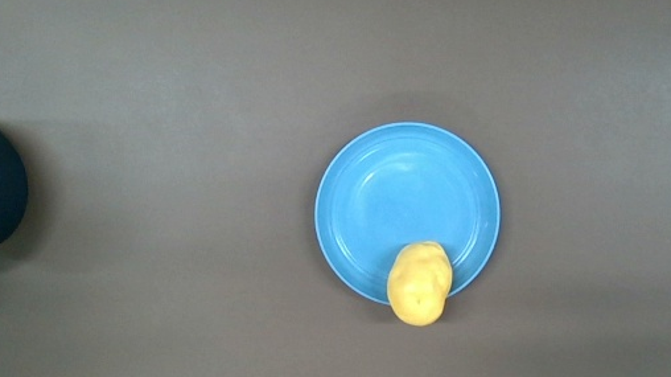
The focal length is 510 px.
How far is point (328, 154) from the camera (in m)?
0.579
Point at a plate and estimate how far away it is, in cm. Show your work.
Position in the image: (396, 195)
Edges: (314, 222), (499, 200)
Size in the image = √((499 - 314)² + (222 - 200)²) = 186 px
True size ≈ 20.2 cm
Distance from the camera = focal length × true size / size in the image = 510 × 20.2 / 186 = 55.4 cm
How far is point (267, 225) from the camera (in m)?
0.590
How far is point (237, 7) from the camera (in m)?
0.570
